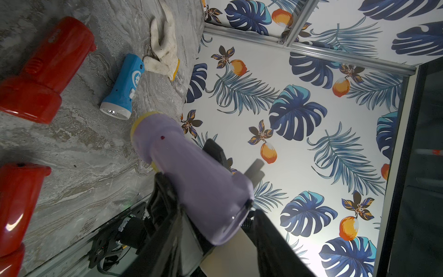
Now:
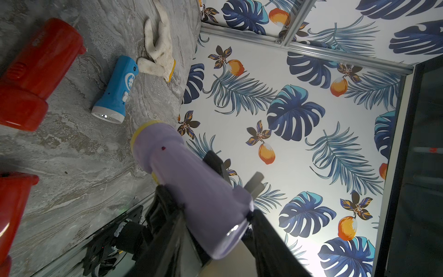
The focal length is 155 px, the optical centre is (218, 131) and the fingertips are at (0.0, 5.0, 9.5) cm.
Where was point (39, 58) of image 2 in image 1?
[55, 54]
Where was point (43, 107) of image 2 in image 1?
[57, 101]
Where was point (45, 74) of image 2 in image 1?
[59, 69]
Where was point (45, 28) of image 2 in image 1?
[60, 26]
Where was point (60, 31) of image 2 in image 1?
[73, 29]
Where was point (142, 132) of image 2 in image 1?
[142, 122]
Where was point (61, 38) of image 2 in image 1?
[75, 36]
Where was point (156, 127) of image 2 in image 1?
[156, 117]
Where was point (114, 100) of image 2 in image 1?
[121, 97]
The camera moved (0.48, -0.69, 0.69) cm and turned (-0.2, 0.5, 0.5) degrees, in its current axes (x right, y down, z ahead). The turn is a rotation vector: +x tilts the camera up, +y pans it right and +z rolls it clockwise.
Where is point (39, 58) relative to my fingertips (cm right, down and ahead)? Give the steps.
In image 1: (55, 54)
Lens distortion: small
Without the rotation = (55, 54) rotated by (0.2, -0.5, -0.5) degrees = (51, 54)
Parallax in x = 51 - 39 = 12 px
Pixels from centre = 51 - 218 = -167 px
Depth = (focal length * move right - pixels from centre * move ahead) / parallax = (155 * 0.48 - (-167) * 0.69) / 12 = (74.4 - (-115.23)) / 12 = 189.63 / 12 = 15.8 cm
Right of the camera ≈ -18.3 cm
Down from the camera ≈ -7.0 cm
Offset = (right, down, depth) - fingertips = (-18.3, -7.0, 15.8) - (0.0, 5.0, 9.5) = (-18.3, -12.0, 6.3) cm
If I closed now, would that point be between the fingertips? no
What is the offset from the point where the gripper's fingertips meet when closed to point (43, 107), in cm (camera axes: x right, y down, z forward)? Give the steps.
In image 1: (57, 101)
Lens distortion: small
Without the rotation = (57, 101) rotated by (0.2, -0.5, -0.5) degrees = (54, 102)
Parallax in x = 54 - 43 = 11 px
Pixels from centre = 54 - 218 = -164 px
Depth = (focal length * move right - pixels from centre * move ahead) / parallax = (155 * 0.48 - (-164) * 0.69) / 11 = (74.4 - (-113.16)) / 11 = 187.56 / 11 = 17.1 cm
Right of the camera ≈ -19.4 cm
Down from the camera ≈ -2.4 cm
Offset = (right, down, depth) - fingertips = (-19.4, -2.4, 17.1) - (0.0, 5.0, 9.5) = (-19.4, -7.4, 7.6) cm
If I closed now, would that point be between the fingertips? no
